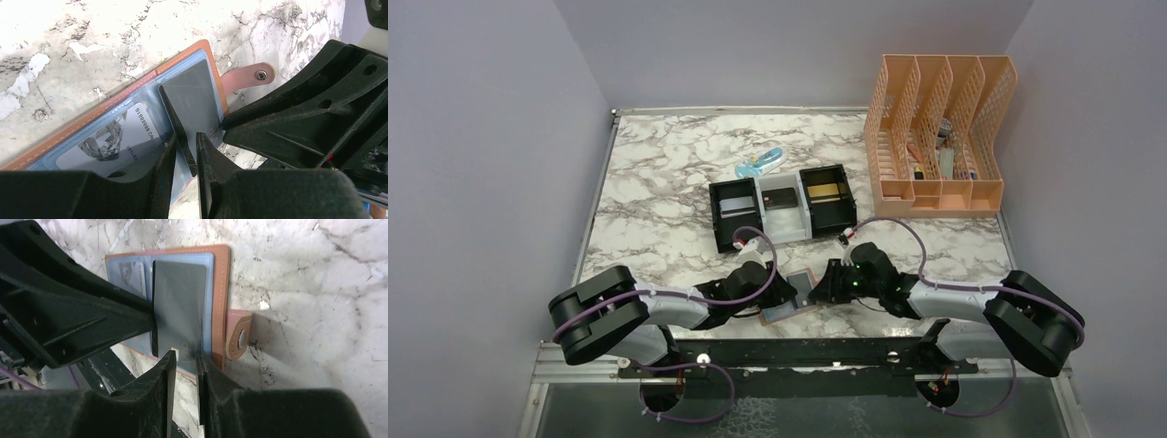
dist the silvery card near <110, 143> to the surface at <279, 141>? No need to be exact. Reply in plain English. The 3D distance between the silvery card near <110, 143> and the surface at <279, 141> comes to 0.13 metres.
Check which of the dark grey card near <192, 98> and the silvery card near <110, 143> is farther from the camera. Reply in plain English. Of the dark grey card near <192, 98> and the silvery card near <110, 143>, the camera is farther from the dark grey card.
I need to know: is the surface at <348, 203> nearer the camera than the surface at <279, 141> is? yes
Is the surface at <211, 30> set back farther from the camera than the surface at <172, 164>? yes
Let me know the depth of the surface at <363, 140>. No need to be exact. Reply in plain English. Measured from the camera, the surface at <363, 140> is 0.15 metres away.
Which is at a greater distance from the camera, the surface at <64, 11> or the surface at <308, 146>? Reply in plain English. Between the surface at <308, 146> and the surface at <64, 11>, the one that lies farther from the camera is the surface at <308, 146>.
